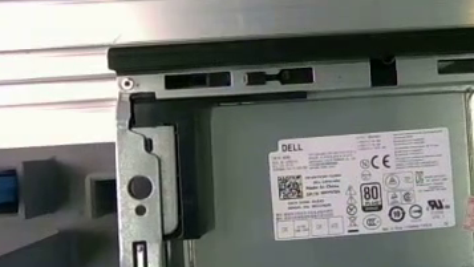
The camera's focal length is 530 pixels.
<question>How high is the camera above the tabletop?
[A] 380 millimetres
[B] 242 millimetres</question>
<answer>A</answer>
